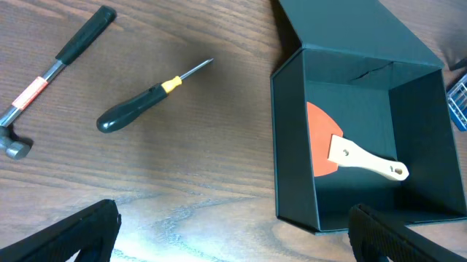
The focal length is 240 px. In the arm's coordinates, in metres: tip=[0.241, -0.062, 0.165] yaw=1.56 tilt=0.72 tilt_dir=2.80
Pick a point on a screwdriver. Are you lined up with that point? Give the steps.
Screwdriver: pixel (117, 117)
Spot straight below the gripper: (188, 194)
Error right in the image ≈ -0.078 m
Error up in the image ≈ 0.077 m
Image right, in the arm's axes = (cos(yaw), sin(yaw)) = (cos(1.56), sin(1.56)) = (0.011, 1.000)
Image up, in the arm's axes = (-sin(yaw), cos(yaw)) = (-1.000, 0.011)
Move = error right * image right + error up * image up = -0.078 * (0.011, 1.000) + 0.077 * (-1.000, 0.011) = (-0.078, -0.077) m
New position = tip + move = (0.241, -0.062) + (-0.078, -0.077) = (0.163, -0.139) m
Distance to move = sqrt((-0.078)^2 + (-0.077)^2) = 0.110 m
Lined up (within 0.02 m)? 0.110 >= 0.02, so no
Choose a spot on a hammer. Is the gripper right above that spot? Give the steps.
Hammer: pixel (17, 149)
Spot straight below the gripper: (188, 194)
Error right in the image ≈ -0.161 m
Error up in the image ≈ 0.040 m
Image right, in the arm's axes = (cos(yaw), sin(yaw)) = (cos(1.56), sin(1.56)) = (0.011, 1.000)
Image up, in the arm's axes = (-sin(yaw), cos(yaw)) = (-1.000, 0.011)
Move = error right * image right + error up * image up = -0.161 * (0.011, 1.000) + 0.040 * (-1.000, 0.011) = (-0.042, -0.161) m
New position = tip + move = (0.241, -0.062) + (-0.042, -0.161) = (0.199, -0.223) m
Distance to move = sqrt((-0.042)^2 + (-0.161)^2) = 0.166 m
Lined up (within 0.02 m)? 0.166 >= 0.02, so no
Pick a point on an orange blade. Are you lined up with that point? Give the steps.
Orange blade: pixel (323, 127)
Spot straight below the gripper: (188, 194)
Error right in the image ≈ 0.167 m
Error up in the image ≈ 0.086 m
Image right, in the arm's axes = (cos(yaw), sin(yaw)) = (cos(1.56), sin(1.56)) = (0.011, 1.000)
Image up, in the arm's axes = (-sin(yaw), cos(yaw)) = (-1.000, 0.011)
Move = error right * image right + error up * image up = 0.167 * (0.011, 1.000) + 0.086 * (-1.000, 0.011) = (-0.084, 0.168) m
New position = tip + move = (0.241, -0.062) + (-0.084, 0.168) = (0.157, 0.106) m
Distance to move = sqrt((-0.084)^2 + 0.168^2) = 0.188 m
Lined up (within 0.02 m)? 0.188 >= 0.02, so no
